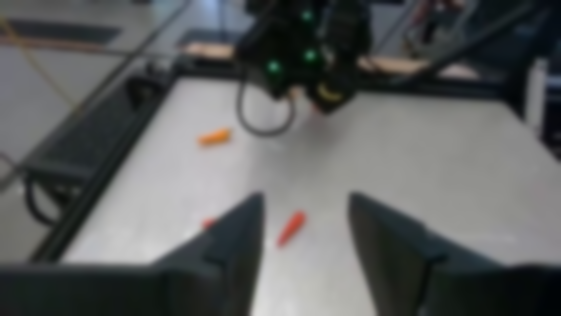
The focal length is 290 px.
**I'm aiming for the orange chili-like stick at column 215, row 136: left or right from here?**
left

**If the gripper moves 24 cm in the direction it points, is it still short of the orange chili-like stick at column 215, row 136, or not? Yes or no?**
yes

